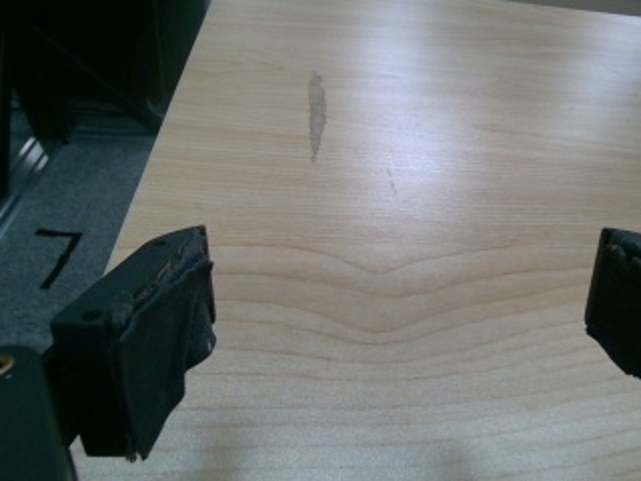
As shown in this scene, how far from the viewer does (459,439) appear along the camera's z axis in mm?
117

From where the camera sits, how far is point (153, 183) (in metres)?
0.185

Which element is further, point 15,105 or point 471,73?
point 15,105

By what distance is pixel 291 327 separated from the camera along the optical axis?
0.141 m

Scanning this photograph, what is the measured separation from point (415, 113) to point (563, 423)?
176 millimetres

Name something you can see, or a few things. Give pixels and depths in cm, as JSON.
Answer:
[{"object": "grey scuff", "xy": [317, 113], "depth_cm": 23.4}]

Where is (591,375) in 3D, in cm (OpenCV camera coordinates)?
(8.8, 4.4, 13.3)

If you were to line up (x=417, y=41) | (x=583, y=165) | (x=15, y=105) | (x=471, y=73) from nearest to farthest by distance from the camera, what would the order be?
(x=583, y=165) < (x=471, y=73) < (x=417, y=41) < (x=15, y=105)

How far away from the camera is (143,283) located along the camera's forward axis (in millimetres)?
74

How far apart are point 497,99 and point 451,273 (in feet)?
0.521

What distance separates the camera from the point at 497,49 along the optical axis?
0.325 metres

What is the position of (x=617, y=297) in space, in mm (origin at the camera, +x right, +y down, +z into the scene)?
(59, 11, 81)

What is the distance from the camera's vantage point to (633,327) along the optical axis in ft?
0.254

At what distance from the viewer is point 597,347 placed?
14.1cm

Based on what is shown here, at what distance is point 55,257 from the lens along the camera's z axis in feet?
3.230

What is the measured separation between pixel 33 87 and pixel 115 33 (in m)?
0.246

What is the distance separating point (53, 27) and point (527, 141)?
4.315 feet

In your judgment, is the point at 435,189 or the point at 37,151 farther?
the point at 37,151
